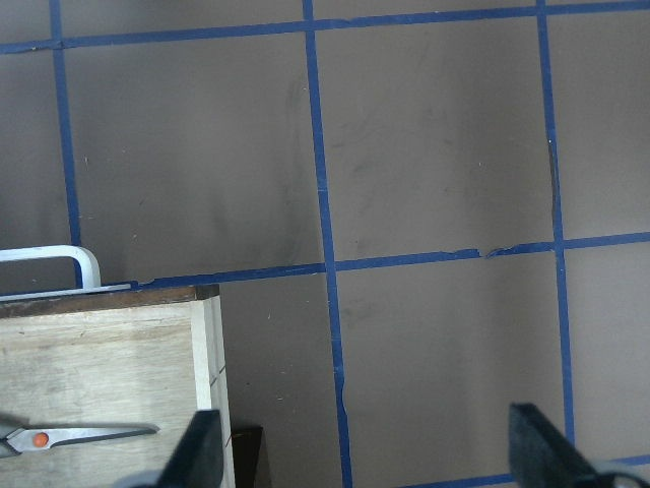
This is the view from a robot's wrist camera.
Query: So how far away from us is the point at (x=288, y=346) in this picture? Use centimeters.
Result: 47 centimeters
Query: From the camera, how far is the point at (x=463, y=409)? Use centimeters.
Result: 49 centimeters
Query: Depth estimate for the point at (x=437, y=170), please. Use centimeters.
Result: 48 centimeters
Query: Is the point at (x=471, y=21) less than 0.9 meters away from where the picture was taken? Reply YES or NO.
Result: YES
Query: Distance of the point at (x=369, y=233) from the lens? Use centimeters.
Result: 48 centimeters
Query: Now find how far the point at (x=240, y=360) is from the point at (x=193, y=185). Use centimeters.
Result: 18 centimeters
